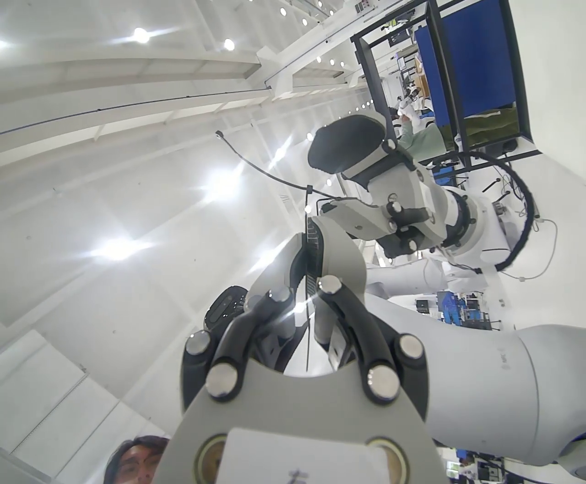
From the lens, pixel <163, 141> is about 3.83 m away.
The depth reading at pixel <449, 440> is 0.32 m.
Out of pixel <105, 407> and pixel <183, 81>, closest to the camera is pixel <105, 407>.
